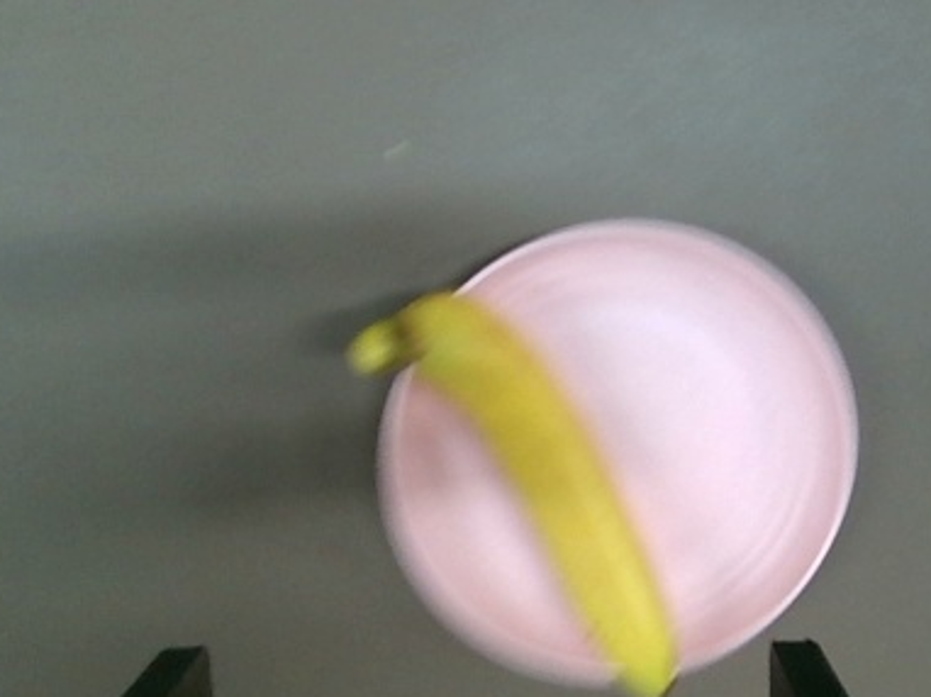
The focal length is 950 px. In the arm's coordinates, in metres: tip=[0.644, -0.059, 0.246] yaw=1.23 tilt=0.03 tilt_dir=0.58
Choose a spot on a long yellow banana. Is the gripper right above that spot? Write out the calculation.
Long yellow banana: at (469, 354)
Where the gripper would land: (508, 384)
Error right in the image ≈ -0.015 m
Error up in the image ≈ 0.013 m
Image right, in the arm's axes = (cos(yaw), sin(yaw)) = (cos(1.23), sin(1.23)) = (0.334, 0.942)
Image up, in the arm's axes = (-sin(yaw), cos(yaw)) = (-0.942, 0.334)
Move = error right · image right + error up · image up = -0.015 · (0.334, 0.942) + 0.013 · (-0.942, 0.334) = (-0.017, -0.010) m
New position = tip + move = (0.644, -0.059) + (-0.017, -0.010) = (0.627, -0.069) m
Distance to move = √((-0.017)² + (-0.010)²) = 0.01972 m
Lined up (within 0.02 m)? 0.01972 < 0.02, so yes
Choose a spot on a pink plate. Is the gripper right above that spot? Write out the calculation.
Pink plate: at (703, 371)
Where the gripper would land: (508, 384)
Error right in the image ≈ 0.084 m
Error up in the image ≈ 0.001 m
Image right, in the arm's axes = (cos(yaw), sin(yaw)) = (cos(1.23), sin(1.23)) = (0.334, 0.942)
Image up, in the arm's axes = (-sin(yaw), cos(yaw)) = (-0.942, 0.334)
Move = error right · image right + error up · image up = 0.084 · (0.334, 0.942) + 0.001 · (-0.942, 0.334) = (0.027, 0.079) m
New position = tip + move = (0.644, -0.059) + (0.027, 0.079) = (0.671, 0.020) m
Distance to move = √(0.027² + 0.079²) = 0.083 m
Lined up (within 0.02 m)? 0.083 ≥ 0.02, so no
